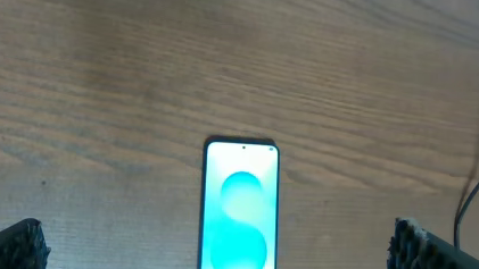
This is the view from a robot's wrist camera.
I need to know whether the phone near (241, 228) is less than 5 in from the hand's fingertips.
Nope
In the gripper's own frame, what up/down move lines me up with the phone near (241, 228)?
Down by 6.8 in
